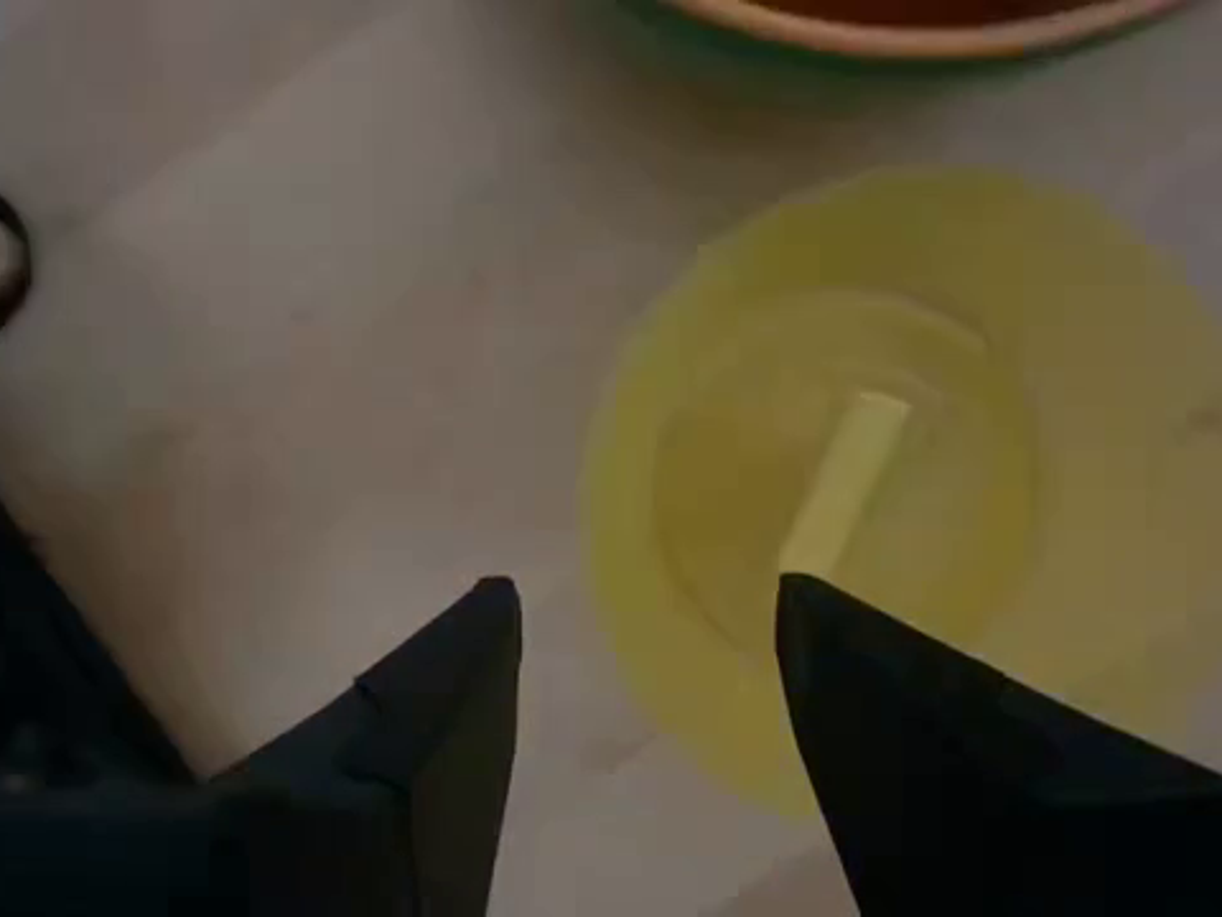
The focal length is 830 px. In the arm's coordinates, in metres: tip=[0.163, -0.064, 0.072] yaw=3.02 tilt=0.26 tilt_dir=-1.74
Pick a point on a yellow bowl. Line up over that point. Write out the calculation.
Yellow bowl: at (933, 485)
Spot straight below the gripper: (622, 518)
Offset right in the picture ~ 0.071 m
Offset up in the picture ~ 0.008 m
Picture right, in the arm's axes = (cos(yaw), sin(yaw)) = (cos(3.02), sin(3.02)) = (-0.993, 0.121)
Picture up, in the arm's axes = (-sin(yaw), cos(yaw)) = (-0.121, -0.993)
Move = offset right * picture right + offset up * picture up = 0.071 * (-0.993, 0.121) + 0.008 * (-0.121, -0.993) = (-0.071, 0.001) m
Target = tip + move = (0.163, -0.064) + (-0.071, 0.001) = (0.092, -0.063) m
Length of the move = sqrt((-0.071)**2 + 0.001**2) = 0.071 m
Lined up before the move (within 0.02 m)? 0.071 >= 0.02, so no
